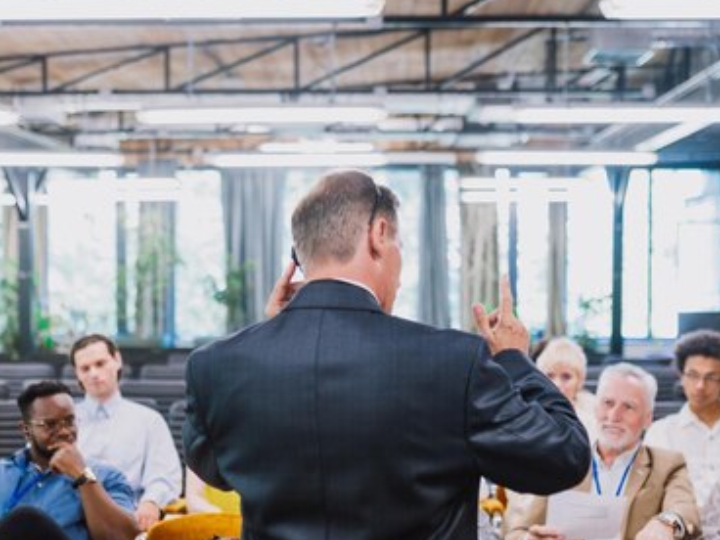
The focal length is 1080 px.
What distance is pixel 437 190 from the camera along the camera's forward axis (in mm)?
18160

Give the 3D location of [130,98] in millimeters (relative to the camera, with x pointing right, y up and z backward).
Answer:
(-2254, 1675, -10663)

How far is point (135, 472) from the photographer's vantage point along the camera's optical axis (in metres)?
5.06

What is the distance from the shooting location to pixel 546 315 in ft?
59.0

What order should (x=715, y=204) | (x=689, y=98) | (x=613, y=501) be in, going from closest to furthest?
(x=613, y=501) < (x=689, y=98) < (x=715, y=204)

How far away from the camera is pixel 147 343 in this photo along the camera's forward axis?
14499 millimetres

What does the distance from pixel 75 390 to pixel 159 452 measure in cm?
277

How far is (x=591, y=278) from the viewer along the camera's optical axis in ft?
59.9

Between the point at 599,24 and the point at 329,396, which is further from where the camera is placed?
the point at 599,24

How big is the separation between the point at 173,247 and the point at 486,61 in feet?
21.5

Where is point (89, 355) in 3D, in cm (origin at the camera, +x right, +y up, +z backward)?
(-129, -41, -513)

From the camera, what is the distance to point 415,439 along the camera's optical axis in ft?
5.20

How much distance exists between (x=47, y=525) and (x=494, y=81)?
40.0ft

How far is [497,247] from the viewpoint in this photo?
59.0ft

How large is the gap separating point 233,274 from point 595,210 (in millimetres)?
6178

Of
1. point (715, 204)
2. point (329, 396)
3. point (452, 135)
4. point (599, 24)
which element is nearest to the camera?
point (329, 396)

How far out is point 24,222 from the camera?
15.8 m

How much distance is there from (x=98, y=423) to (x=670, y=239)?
46.2 ft

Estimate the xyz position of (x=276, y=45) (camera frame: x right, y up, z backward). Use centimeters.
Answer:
(-93, 249, -1217)

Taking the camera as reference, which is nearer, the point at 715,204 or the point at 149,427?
the point at 149,427

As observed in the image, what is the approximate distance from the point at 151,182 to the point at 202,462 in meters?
11.4

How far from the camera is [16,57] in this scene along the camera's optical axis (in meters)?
12.5
